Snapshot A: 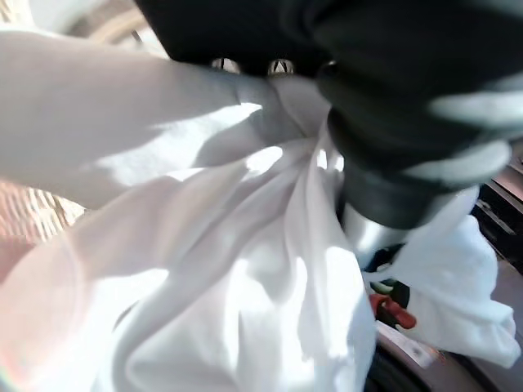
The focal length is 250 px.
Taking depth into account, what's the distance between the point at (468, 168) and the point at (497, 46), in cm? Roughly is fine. 3 cm
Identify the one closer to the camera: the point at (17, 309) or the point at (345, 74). the point at (345, 74)
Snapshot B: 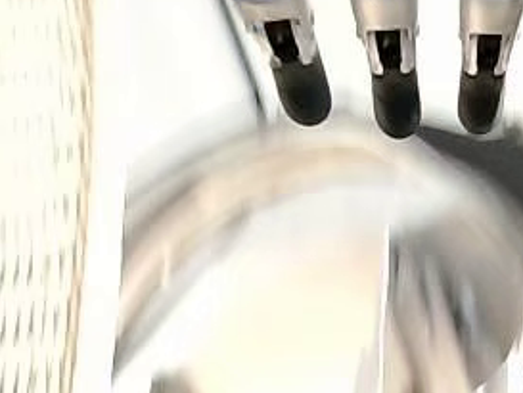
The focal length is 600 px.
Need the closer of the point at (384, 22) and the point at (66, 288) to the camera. the point at (384, 22)
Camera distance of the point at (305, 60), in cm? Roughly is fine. 16 cm
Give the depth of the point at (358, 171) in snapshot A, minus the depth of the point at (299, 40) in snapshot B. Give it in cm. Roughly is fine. -7 cm
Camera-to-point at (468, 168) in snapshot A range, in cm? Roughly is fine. 7 cm
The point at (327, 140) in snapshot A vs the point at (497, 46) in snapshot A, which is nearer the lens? the point at (497, 46) in snapshot A
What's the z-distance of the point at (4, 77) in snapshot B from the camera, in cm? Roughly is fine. 33 cm
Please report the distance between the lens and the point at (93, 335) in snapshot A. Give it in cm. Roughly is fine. 10 cm
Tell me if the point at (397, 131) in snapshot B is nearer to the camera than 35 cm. yes
